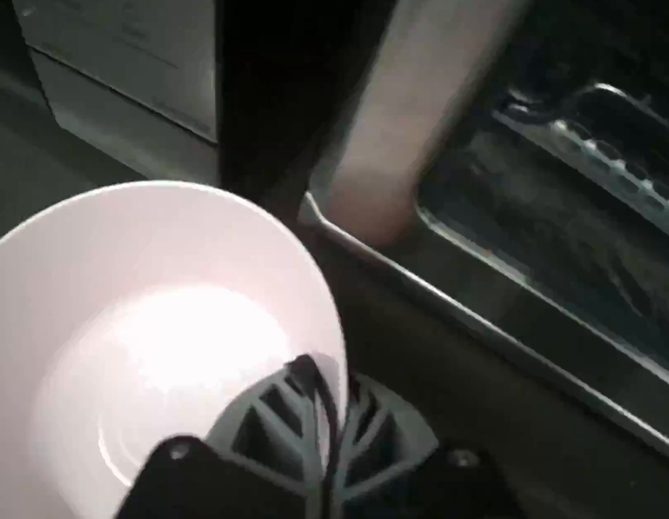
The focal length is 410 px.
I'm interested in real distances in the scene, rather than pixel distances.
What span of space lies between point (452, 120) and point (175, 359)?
11.2 centimetres

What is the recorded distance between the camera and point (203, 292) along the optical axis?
0.459 ft

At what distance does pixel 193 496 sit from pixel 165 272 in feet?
0.30

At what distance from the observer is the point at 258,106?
4.86 inches

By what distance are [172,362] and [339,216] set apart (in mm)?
75

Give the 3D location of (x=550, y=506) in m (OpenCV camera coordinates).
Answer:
(0.088, 0.099, 0.149)

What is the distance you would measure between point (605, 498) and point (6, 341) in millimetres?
237

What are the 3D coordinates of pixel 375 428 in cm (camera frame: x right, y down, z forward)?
(0.9, 3.6, 8.5)

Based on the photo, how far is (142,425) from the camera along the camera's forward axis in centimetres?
12.6

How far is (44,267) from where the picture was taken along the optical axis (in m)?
0.12

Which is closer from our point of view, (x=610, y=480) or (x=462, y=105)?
(x=462, y=105)

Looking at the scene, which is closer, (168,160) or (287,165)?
(168,160)

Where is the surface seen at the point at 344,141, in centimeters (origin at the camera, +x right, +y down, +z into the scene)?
(0.3, -2.9, 9.7)

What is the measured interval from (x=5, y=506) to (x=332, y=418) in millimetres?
101

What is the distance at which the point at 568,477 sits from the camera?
6.11 inches

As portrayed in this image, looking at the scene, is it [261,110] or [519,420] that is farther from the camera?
[519,420]

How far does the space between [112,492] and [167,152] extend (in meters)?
0.11

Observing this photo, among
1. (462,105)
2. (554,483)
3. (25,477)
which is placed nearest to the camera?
(462,105)

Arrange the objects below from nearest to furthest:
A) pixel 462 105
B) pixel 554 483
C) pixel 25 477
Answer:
pixel 462 105
pixel 25 477
pixel 554 483

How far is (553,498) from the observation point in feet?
0.49

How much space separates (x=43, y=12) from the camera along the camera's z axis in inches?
4.12

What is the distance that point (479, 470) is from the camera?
0.221 feet

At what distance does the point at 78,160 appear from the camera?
6.67 inches
